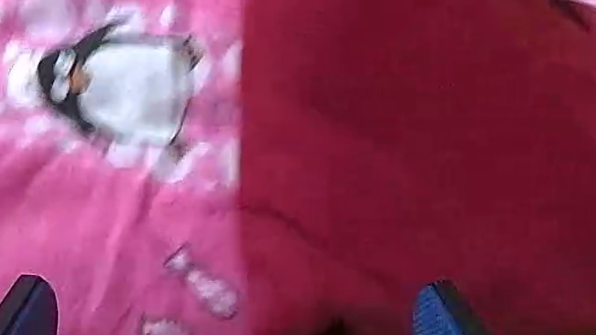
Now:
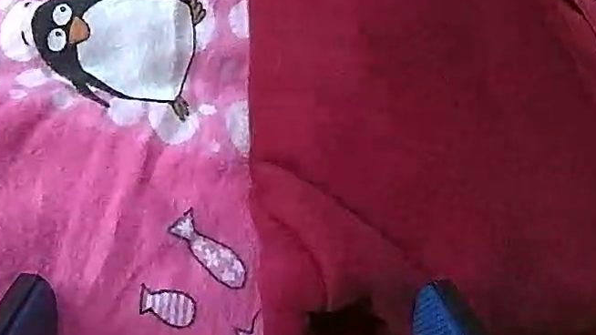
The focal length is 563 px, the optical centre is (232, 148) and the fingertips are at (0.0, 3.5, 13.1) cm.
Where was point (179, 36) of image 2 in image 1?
[175, 82]
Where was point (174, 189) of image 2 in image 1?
[169, 226]
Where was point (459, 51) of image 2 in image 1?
[444, 86]
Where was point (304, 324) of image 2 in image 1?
out of view
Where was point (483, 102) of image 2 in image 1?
[476, 129]
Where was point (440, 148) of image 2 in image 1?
[431, 175]
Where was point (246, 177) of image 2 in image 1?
[237, 212]
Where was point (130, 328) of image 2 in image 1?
out of view
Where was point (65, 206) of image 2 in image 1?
[67, 242]
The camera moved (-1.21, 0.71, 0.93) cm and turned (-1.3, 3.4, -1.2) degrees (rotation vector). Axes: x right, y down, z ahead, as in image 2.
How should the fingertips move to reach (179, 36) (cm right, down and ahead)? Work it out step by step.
Same point in image 1: (175, 82)
Lens distortion: small
Corrected for the turn = (175, 82) rotated by (1.3, -3.4, 1.2) degrees = (142, 67)
Shift in x = 142 − 179 = -37 px
Pixels from centre = 142 − 232 = -90 px
Depth = (focal length × move right − pixels from centre × move ahead) / shift = (563 × (-1.21) − (-90) × 0.93) / (-37) = (-681.23 − (-83.7)) / (-37) = -597.53 / (-37) = 16.1 cm
Right of the camera = (x − centre x) × depth / focal length = (179 − 232) × 16.1 / 563 = -1.5 cm
Down from the camera = (y − centre y) × depth / focal length = (36 − 148) × 16.1 / 563 = -3.2 cm
Offset = (right, down, depth) − fingertips = (-1.5, -3.2, 16.1) − (0.0, 3.5, 13.1) = (-1.5, -6.7, 3.0) cm
Would the fingertips close on that exact spot? no
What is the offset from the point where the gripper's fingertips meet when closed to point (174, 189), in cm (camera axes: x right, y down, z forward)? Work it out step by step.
Same point in image 1: (169, 226)
Lens distortion: small
Corrected for the turn = (169, 226) rotated by (1.3, -3.4, 1.2) degrees = (134, 212)
Shift in x = 134 − 174 = -40 px
Pixels from centre = 134 − 232 = -98 px
Depth = (focal length × move right − pixels from centre × move ahead) / shift = (563 × (-1.21) − (-98) × 0.93) / (-40) = (-681.23 − (-91.14)) / (-40) = -590.09 / (-40) = 14.8 cm
Right of the camera = (x − centre x) × depth / focal length = (174 − 232) × 14.8 / 563 = -1.5 cm
Down from the camera = (y − centre y) × depth / focal length = (189 − 148) × 14.8 / 563 = 1.1 cm
Offset = (right, down, depth) − fingertips = (-1.5, 1.1, 14.8) − (0.0, 3.5, 13.1) = (-1.5, -2.4, 1.7) cm
Would the fingertips close on that exact spot? no
